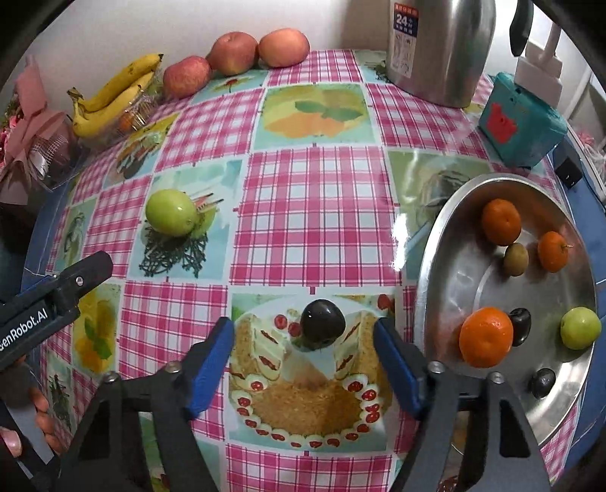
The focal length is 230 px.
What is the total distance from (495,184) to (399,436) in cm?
20.0

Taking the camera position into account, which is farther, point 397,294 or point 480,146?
point 480,146

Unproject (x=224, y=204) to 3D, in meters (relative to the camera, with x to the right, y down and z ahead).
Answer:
(-0.066, -0.048, 0.187)

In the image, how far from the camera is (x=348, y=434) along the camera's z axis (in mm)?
123

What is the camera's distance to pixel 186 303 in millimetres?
166

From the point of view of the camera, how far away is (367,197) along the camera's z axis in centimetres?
17.0

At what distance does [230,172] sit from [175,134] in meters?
0.127

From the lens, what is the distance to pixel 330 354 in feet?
0.466

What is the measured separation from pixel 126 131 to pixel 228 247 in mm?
328

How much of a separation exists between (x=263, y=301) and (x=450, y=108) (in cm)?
29.9

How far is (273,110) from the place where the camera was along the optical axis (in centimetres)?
21.4

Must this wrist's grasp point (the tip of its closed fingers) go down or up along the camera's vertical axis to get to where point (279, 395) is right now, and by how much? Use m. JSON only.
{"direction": "down", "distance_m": 0.055}

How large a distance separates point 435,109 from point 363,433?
0.319 meters

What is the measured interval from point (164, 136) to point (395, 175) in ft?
0.933

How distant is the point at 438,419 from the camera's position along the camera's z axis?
44mm

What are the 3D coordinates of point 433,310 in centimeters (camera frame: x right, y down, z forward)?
(8.3, 3.2, 12.8)

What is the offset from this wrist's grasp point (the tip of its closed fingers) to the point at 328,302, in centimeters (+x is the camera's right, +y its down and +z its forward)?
(1.4, -1.2, 0.7)

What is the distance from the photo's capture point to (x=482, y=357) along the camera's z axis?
100 mm

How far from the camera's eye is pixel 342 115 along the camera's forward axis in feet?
0.655

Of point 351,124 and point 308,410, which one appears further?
point 351,124

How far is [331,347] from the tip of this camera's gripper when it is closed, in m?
0.031

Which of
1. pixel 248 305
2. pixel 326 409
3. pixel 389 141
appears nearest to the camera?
pixel 326 409

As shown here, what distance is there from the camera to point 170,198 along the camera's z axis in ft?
0.523

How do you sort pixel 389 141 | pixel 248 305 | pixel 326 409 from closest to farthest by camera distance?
1. pixel 326 409
2. pixel 248 305
3. pixel 389 141

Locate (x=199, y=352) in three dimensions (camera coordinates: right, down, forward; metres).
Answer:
(-0.039, 0.035, 0.078)

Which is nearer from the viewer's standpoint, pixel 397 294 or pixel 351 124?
pixel 397 294

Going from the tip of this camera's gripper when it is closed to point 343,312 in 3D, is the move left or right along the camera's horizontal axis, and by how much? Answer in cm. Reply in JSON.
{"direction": "right", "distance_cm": 2.6}
